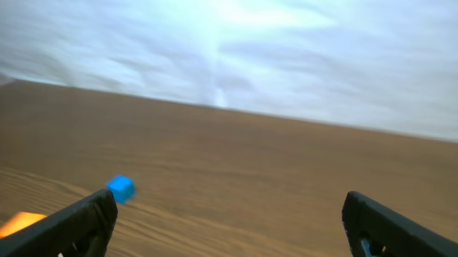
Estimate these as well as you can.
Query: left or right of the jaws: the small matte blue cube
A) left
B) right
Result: A)
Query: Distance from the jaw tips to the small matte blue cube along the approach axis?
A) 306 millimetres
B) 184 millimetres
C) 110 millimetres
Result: B)
